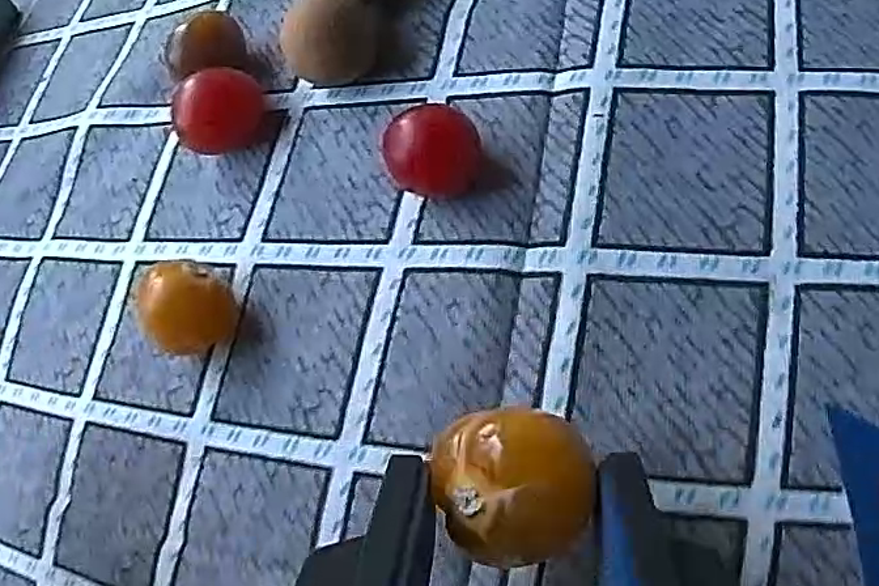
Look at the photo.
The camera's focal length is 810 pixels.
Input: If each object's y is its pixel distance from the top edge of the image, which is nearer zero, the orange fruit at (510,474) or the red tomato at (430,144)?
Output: the red tomato
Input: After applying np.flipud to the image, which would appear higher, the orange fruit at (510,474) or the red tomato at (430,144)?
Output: the orange fruit
